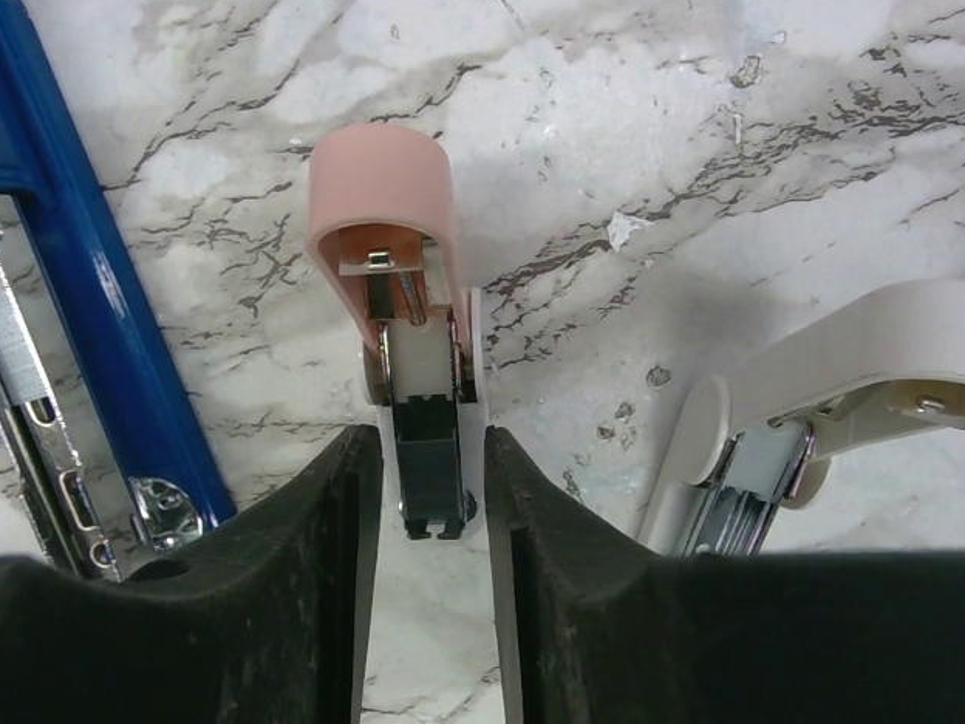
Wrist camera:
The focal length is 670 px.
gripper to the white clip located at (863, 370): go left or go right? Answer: Going by the photo, right.
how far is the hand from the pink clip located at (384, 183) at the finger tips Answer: Roughly 0.071 m.
